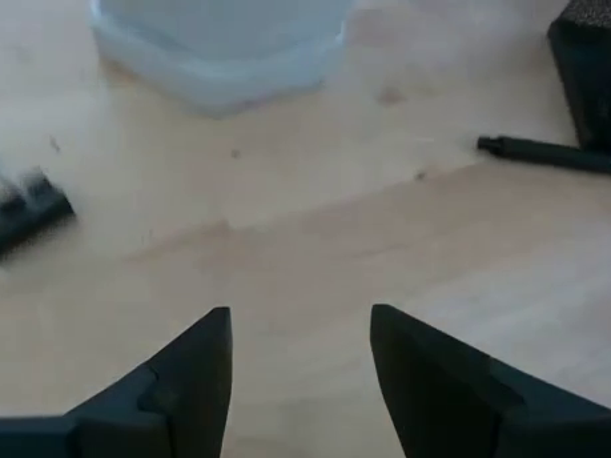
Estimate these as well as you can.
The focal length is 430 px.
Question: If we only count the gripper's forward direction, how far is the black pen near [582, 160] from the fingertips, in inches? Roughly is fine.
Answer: 4 inches

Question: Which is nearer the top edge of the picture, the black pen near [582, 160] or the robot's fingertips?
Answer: the black pen near [582, 160]

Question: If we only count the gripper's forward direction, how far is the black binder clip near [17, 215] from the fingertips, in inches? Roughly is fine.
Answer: 2 inches

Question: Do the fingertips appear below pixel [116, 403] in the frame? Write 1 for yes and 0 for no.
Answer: 0

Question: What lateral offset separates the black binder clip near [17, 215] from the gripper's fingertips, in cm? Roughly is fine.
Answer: 10 centimeters to the left

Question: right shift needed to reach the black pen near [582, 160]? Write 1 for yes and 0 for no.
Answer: 1

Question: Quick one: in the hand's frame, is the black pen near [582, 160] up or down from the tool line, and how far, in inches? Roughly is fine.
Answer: 1 inch up

